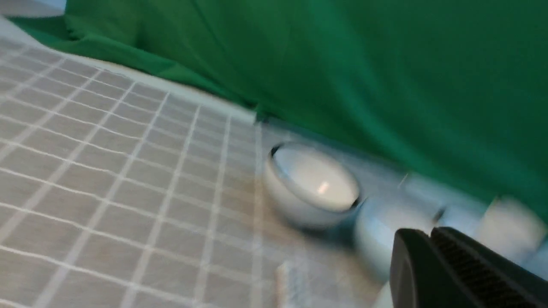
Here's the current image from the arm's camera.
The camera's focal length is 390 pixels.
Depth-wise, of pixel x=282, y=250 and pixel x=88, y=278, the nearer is pixel x=88, y=278.
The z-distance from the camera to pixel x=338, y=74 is 638 millimetres.
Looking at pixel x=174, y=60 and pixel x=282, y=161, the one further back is pixel x=174, y=60.
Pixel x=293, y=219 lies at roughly 421 millimetres from the camera.
